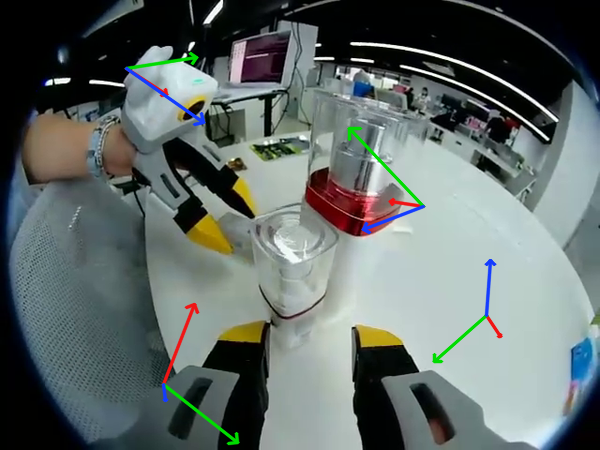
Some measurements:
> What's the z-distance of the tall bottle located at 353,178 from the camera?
7.2 cm
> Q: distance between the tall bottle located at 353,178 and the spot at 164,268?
22.5 cm
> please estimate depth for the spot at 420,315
17.3 cm
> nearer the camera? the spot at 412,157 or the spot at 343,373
the spot at 343,373
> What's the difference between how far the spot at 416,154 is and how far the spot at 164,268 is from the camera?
38.6 cm
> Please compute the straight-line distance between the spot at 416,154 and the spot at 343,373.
66.8 cm
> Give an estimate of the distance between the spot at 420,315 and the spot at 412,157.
51.6 cm
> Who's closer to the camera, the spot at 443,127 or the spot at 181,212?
the spot at 181,212
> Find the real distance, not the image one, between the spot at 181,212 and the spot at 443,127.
271.4 cm
